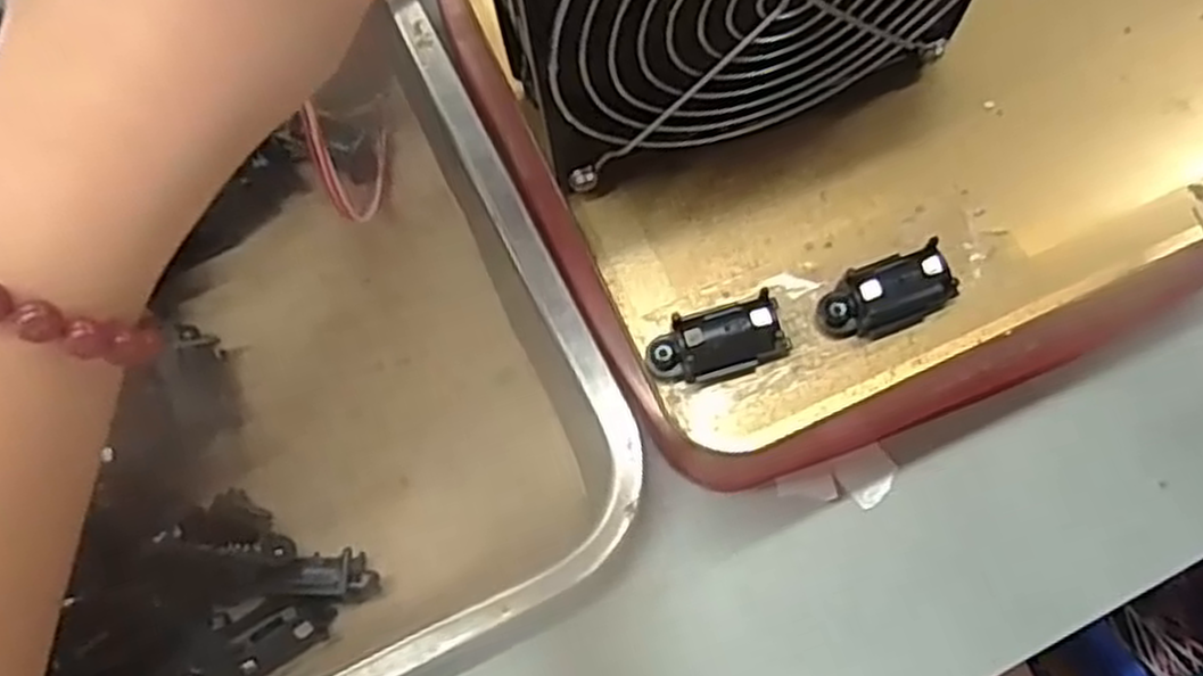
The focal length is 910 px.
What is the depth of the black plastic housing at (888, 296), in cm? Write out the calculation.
Endpoints: (816, 323), (953, 271)
Real span ≈ 3.8 cm
Span in pixels = √((953 − 816)² + (323 − 271)²) = 147 px
Depth = focal length × real span ÷ span in pixels = 910 × 3.8 ÷ 147 = 23.5 cm
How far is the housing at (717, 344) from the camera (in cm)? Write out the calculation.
Endpoints: (644, 364), (783, 323)
Real span ≈ 3.7 cm
Span in pixels = √((783 − 644)² + (364 − 323)²) = 145 px
Depth = focal length × real span ÷ span in pixels = 910 × 3.7 ÷ 145 = 23.2 cm
